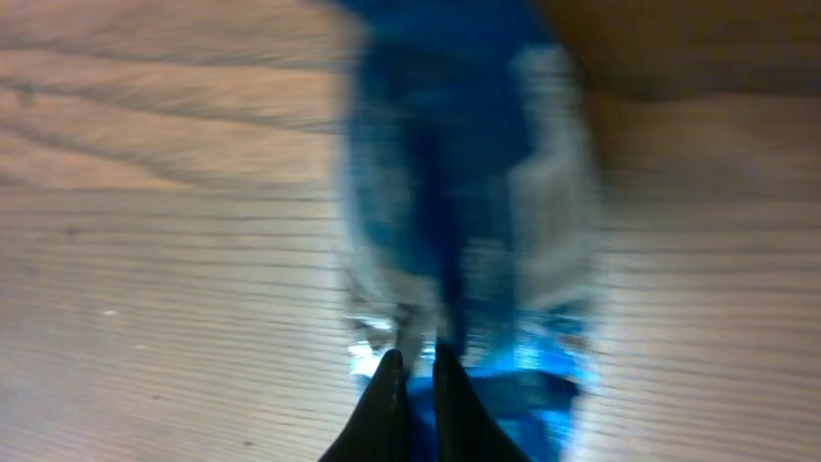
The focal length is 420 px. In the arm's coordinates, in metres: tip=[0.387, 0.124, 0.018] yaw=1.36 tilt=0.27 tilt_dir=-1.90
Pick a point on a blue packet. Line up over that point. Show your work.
Blue packet: pixel (466, 252)
Where the gripper would land: (434, 309)
Error right in the picture ≈ 0.009 m
Error up in the picture ≈ 0.024 m
Picture right, in the arm's axes = (cos(yaw), sin(yaw)) = (cos(1.36), sin(1.36)) = (0.209, 0.978)
Picture up, in the arm's axes = (-sin(yaw), cos(yaw)) = (-0.978, 0.209)
Move = error right × picture right + error up × picture up = 0.009 × (0.209, 0.978) + 0.024 × (-0.978, 0.209) = (-0.022, 0.014) m
Target = tip + move = (0.387, 0.124) + (-0.022, 0.014) = (0.365, 0.138) m
Distance to move = √((-0.022)² + 0.014²) = 0.026 m
Lined up to begin with (within 0.02 m)? 0.026 ≥ 0.02, so no
